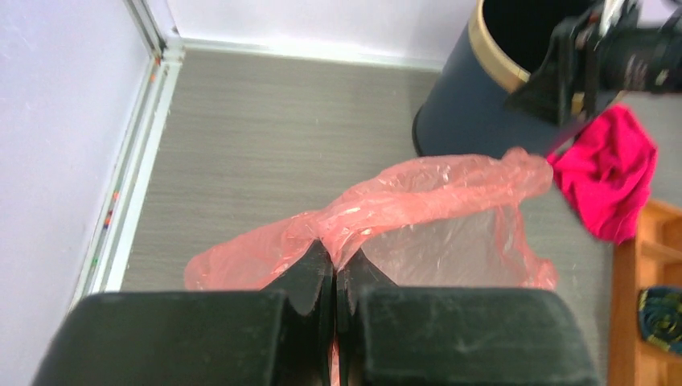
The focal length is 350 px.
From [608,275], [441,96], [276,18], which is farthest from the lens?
[276,18]

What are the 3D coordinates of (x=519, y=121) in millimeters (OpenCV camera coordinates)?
(234, -96, 451)

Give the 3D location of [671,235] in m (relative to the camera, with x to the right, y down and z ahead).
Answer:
(0.591, 0.072, 0.615)

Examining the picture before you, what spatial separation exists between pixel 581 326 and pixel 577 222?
183mm

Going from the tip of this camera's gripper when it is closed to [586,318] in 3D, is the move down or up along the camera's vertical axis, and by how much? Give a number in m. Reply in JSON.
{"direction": "down", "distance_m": 0.183}

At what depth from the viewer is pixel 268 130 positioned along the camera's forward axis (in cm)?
64.0

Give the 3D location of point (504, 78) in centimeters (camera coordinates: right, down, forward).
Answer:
(19.9, -14.2, 41.8)

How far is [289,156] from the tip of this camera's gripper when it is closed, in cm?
48.9

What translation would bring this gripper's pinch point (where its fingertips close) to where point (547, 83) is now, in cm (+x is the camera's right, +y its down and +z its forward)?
(21.0, -13.1, 19.7)

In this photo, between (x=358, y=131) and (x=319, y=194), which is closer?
(x=319, y=194)

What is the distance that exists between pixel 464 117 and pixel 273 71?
391 mm

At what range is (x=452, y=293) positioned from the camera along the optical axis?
0.034 meters

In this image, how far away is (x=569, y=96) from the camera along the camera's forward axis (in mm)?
334

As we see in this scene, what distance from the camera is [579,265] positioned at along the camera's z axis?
1.946 ft

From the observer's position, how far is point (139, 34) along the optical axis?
67.1 centimetres

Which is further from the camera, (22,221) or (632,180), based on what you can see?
(632,180)

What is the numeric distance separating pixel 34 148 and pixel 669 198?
1057mm

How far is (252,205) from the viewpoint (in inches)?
22.76

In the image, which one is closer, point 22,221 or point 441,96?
point 22,221

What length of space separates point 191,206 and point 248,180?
0.327 feet

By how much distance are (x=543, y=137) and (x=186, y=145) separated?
564mm

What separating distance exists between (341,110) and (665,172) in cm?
66.4

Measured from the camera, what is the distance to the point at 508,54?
1.857 feet

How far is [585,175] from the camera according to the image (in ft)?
2.127

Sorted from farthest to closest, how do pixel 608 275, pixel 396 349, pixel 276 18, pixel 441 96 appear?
pixel 276 18 → pixel 608 275 → pixel 441 96 → pixel 396 349

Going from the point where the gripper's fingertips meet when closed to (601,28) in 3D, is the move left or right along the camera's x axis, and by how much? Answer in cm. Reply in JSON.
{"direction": "right", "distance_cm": 22.0}

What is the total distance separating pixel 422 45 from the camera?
2.368 feet
